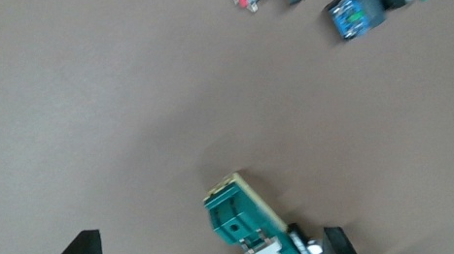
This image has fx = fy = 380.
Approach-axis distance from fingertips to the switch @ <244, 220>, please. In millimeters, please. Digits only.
205
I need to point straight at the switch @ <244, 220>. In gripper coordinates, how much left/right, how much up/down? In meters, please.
0.020 to the right, then 0.087 down
